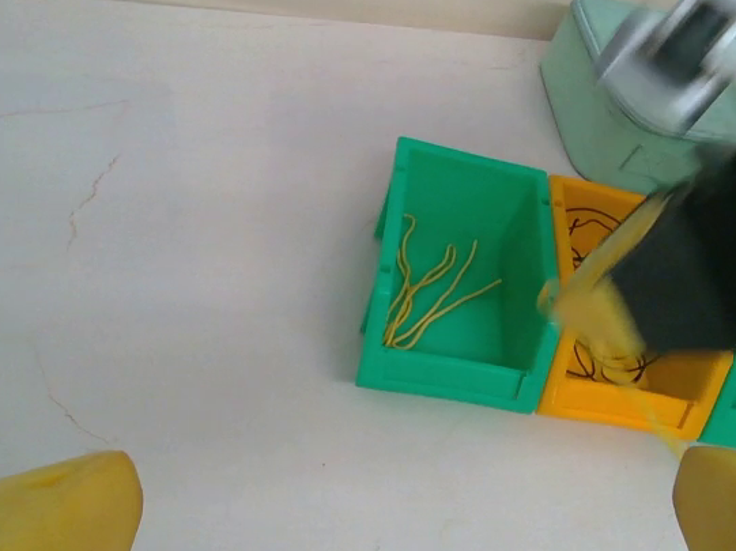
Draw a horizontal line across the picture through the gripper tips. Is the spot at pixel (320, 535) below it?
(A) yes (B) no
A
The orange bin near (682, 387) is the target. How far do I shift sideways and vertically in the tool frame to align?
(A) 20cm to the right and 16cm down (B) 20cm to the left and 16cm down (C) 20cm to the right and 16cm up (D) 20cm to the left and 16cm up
A
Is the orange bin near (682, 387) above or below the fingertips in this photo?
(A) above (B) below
A
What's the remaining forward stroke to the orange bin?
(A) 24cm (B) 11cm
A
